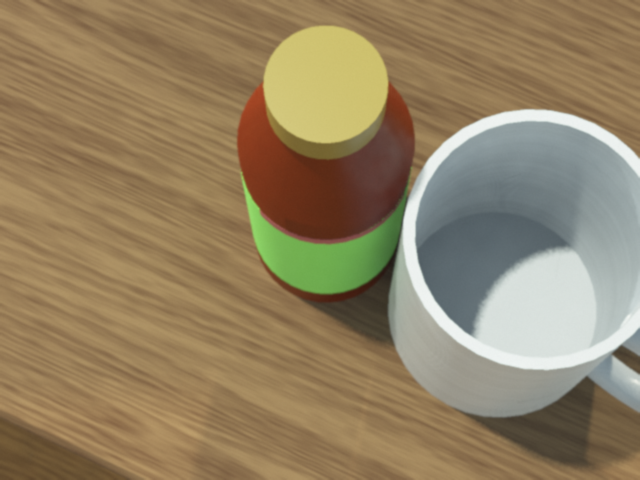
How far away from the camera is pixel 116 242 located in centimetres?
48.9

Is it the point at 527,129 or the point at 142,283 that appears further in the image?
the point at 142,283

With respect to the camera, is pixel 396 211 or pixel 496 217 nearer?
pixel 396 211

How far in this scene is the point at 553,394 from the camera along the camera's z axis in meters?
0.439

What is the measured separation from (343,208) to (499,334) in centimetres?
11.6

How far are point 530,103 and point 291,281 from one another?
108 mm

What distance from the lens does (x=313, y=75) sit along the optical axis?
13.79 inches

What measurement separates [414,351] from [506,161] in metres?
0.064

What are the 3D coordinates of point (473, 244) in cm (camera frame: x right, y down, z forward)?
(5.1, 0.2, 48.4)

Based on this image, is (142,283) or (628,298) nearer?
(628,298)

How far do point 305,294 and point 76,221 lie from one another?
0.083 metres

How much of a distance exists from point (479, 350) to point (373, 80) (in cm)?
7.9

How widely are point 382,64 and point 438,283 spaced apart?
0.471 ft

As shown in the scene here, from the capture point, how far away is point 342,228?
1.279 feet

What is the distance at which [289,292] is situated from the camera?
0.484m

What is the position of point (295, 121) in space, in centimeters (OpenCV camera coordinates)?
(-0.6, -2.8, 34.7)

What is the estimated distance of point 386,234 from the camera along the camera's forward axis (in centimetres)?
42.5

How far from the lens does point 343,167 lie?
1.203ft

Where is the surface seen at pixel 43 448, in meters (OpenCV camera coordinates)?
(-0.247, 0.186, 1.295)

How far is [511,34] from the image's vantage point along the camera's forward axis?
1.661 feet

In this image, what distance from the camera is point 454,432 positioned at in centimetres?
47.2
